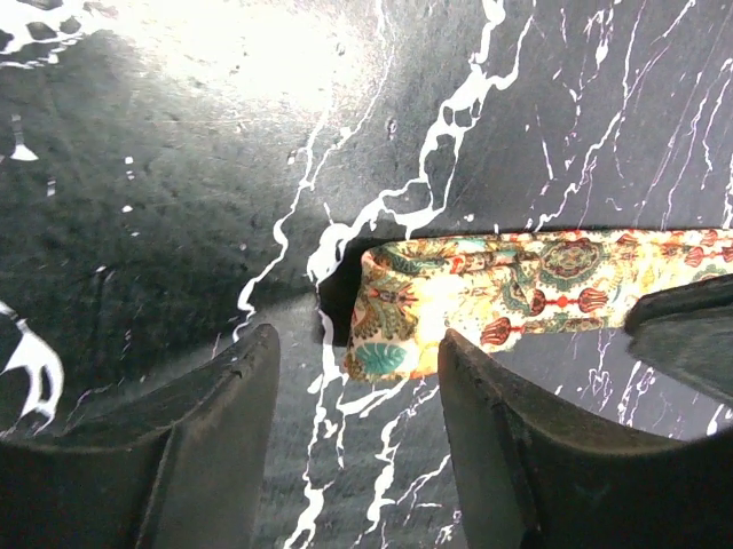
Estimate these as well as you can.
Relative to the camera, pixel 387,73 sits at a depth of 15.0 cm.
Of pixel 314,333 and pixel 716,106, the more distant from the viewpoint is pixel 716,106.
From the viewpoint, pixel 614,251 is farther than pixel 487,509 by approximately 13.1 cm.
